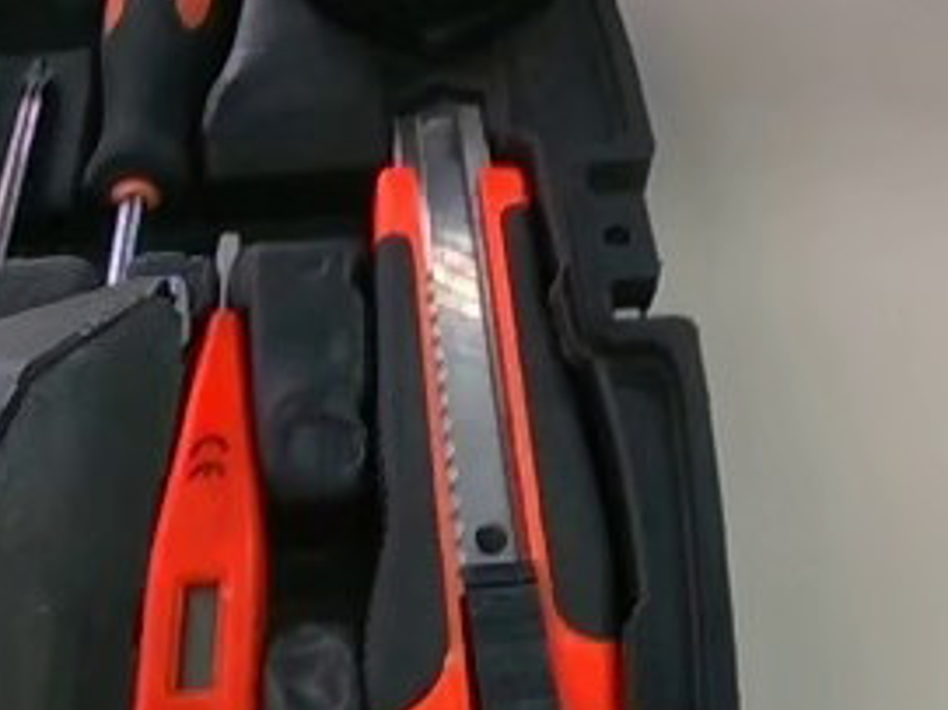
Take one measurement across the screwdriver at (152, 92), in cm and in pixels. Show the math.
True size ~ 2.0 cm
Edge pixels: (104, 86), (205, 100)
Apparent size = sqrt((205 - 104)**2 + (100 - 86)**2) = 102 px
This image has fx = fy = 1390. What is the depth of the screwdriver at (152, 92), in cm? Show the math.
Distance from the camera = focal length * true size / apparent size = 1390 * 2.0 / 102 = 27.3 cm
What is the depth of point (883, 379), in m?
0.254
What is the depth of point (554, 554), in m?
0.208
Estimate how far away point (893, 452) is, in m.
0.244
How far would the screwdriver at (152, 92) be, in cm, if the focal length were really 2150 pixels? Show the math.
Distance from the camera = focal length * true size / apparent size = 2150 * 2.0 / 102 = 42.2 cm
